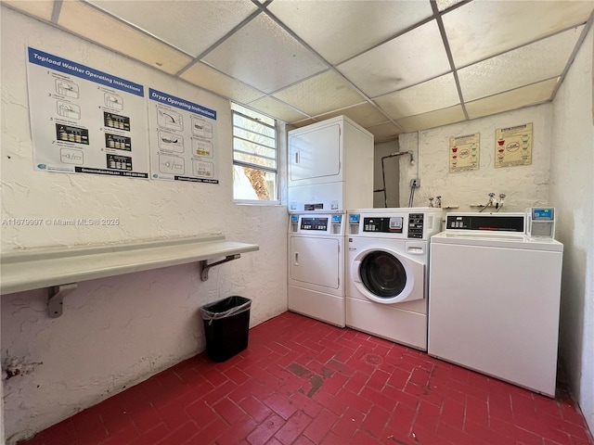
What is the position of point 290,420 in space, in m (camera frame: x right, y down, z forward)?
(-0.04, 1.16, 1.37)

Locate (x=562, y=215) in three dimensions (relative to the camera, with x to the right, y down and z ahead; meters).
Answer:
(2.11, -0.06, 1.87)

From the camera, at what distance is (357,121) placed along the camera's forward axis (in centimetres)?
281

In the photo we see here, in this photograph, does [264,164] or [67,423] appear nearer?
[67,423]

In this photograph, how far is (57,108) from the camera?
53.3 inches

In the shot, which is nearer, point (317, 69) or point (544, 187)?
point (317, 69)

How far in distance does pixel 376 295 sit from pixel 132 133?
240 centimetres

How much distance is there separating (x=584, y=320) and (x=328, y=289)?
1.79m

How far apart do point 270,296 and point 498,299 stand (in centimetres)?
203

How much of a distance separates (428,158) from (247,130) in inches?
90.0

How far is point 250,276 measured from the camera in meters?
2.47

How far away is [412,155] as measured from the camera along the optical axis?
3.15 m

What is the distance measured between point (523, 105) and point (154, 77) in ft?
11.1

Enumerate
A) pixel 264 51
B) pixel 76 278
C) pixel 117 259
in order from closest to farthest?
pixel 76 278 → pixel 117 259 → pixel 264 51

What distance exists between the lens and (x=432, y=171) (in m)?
3.00

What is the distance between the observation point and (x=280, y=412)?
56.4 inches

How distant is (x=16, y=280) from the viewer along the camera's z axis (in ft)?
2.92

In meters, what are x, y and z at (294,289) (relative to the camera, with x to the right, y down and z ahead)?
(-0.03, 0.80, 2.81)

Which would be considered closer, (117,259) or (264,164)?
(117,259)

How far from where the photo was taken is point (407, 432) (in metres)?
1.29

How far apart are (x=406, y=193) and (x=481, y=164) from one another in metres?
0.84

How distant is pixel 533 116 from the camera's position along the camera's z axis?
2361mm

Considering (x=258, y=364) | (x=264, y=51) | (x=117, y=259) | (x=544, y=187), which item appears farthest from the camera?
(x=544, y=187)
